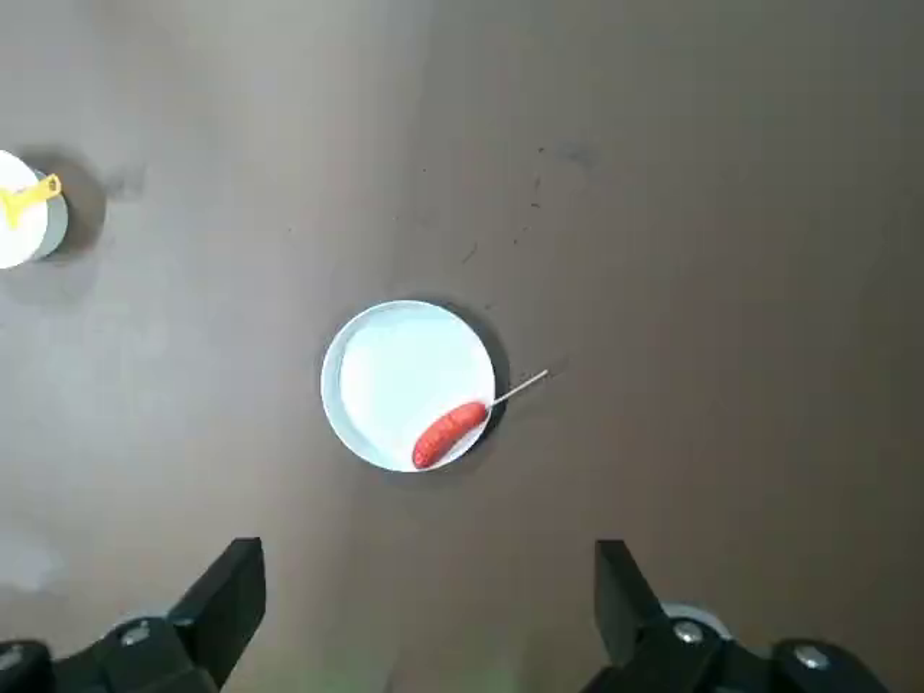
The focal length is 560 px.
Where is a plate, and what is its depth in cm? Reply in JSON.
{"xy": [406, 361], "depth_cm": 59.5}
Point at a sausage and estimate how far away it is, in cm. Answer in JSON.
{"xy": [467, 417], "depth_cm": 57.7}
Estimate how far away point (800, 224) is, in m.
0.566
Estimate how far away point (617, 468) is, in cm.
60.4
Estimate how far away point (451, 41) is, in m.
0.558
